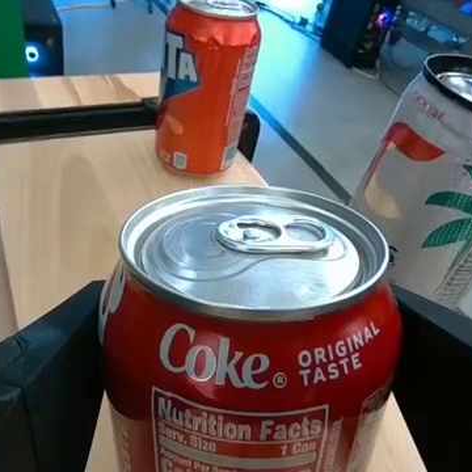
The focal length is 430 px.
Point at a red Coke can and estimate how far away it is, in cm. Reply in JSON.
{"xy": [249, 327], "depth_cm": 7.0}
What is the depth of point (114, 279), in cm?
8.7
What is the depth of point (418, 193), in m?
0.136
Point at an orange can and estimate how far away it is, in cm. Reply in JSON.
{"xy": [207, 80], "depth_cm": 27.8}
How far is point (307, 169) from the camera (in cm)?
202.4
